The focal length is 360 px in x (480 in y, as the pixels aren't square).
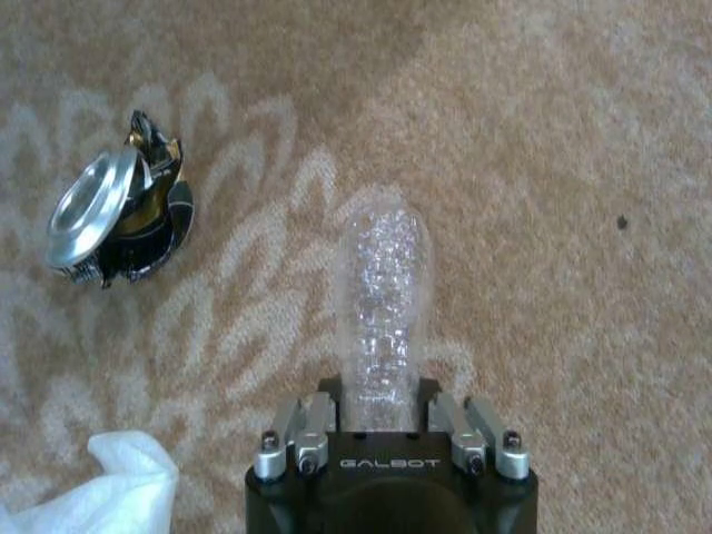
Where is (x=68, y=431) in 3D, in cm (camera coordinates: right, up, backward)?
(-17.4, -7.1, -21.1)

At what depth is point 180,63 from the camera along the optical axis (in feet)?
0.91

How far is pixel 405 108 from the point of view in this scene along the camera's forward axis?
26.9 cm

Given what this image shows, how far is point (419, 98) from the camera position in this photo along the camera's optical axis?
0.889 ft

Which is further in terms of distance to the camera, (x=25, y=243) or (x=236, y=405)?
(x=25, y=243)

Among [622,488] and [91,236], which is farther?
[622,488]

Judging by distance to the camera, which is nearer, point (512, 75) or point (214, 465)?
point (214, 465)

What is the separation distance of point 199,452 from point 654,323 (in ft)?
0.95

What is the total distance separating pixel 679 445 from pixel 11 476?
1.272ft

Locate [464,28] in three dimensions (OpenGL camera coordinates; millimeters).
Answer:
(82, 146, -287)

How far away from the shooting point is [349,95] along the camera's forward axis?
271mm

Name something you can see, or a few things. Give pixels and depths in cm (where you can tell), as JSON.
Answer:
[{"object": "small dark cap", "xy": [622, 223], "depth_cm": 24.7}, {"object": "crumpled white paper", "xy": [107, 491]}, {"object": "clear plastic bottle", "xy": [384, 300]}]

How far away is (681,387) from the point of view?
8.72 inches

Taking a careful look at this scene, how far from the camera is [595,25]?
0.29 m

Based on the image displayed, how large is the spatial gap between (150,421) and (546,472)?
0.23 metres

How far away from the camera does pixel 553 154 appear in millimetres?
259

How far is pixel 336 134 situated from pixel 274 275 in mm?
90

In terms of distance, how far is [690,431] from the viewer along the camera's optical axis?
21.6 cm
